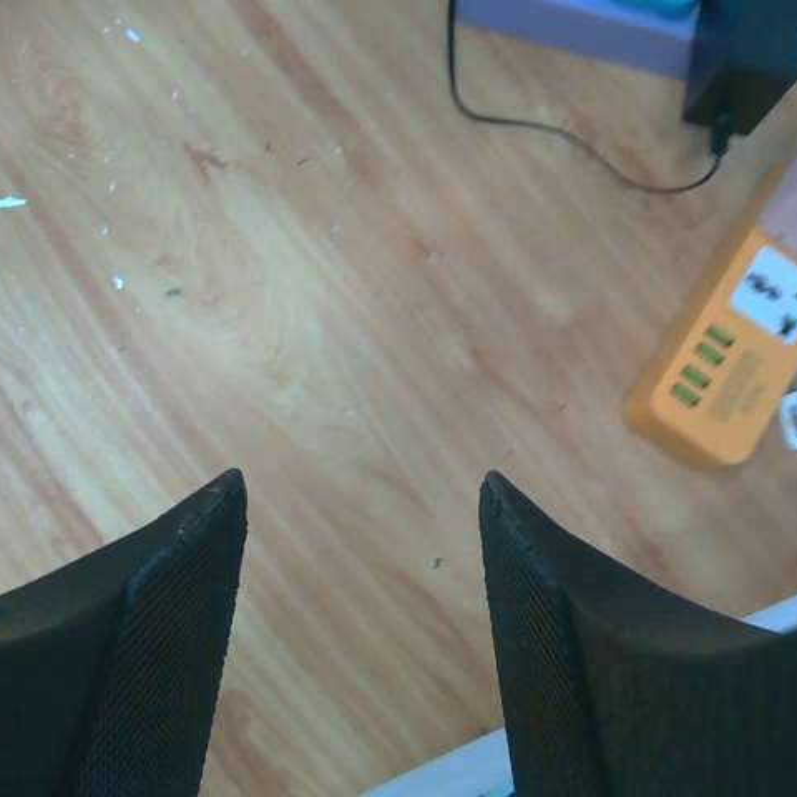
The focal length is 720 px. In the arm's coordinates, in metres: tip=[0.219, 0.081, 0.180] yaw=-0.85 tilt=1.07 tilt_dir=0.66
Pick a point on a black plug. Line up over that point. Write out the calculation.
Black plug: pixel (751, 32)
Going straight down, the gripper lands at: (332, 515)
Error right in the picture ≈ 0.160 m
Error up in the picture ≈ 0.188 m
Picture right, in the arm's axes = (cos(yaw), sin(yaw)) = (cos(-0.85), sin(-0.85)) = (0.660, -0.751)
Picture up, in the arm's axes = (-sin(yaw), cos(yaw)) = (0.751, 0.660)
Move = error right · picture right + error up · picture up = 0.160 · (0.660, -0.751) + 0.188 · (0.751, 0.660) = (0.247, 0.004) m
Goal = tip + move = (0.219, 0.081) + (0.247, 0.004) = (0.466, 0.085) m
Distance to move = √(0.247² + 0.004²) = 0.247 m
Lined up already (within 0.02 m)? 0.247 ≥ 0.02, so no
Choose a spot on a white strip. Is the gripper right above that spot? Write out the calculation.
White strip: pixel (12, 200)
Going straight down, the gripper lands at: (332, 515)
Error right in the picture ≈ -0.149 m
Error up in the picture ≈ 0.141 m
Picture right, in the arm's axes = (cos(yaw), sin(yaw)) = (cos(-0.85), sin(-0.85)) = (0.660, -0.751)
Picture up, in the arm's axes = (-sin(yaw), cos(yaw)) = (0.751, 0.660)
Move = error right · picture right + error up · picture up = -0.149 · (0.660, -0.751) + 0.141 · (0.751, 0.660) = (0.008, 0.205) m
Goal = tip + move = (0.219, 0.081) + (0.008, 0.205) = (0.227, 0.286) m
Distance to move = √(0.008² + 0.205²) = 0.205 m
Lined up (within 0.02 m)? 0.205 ≥ 0.02, so no
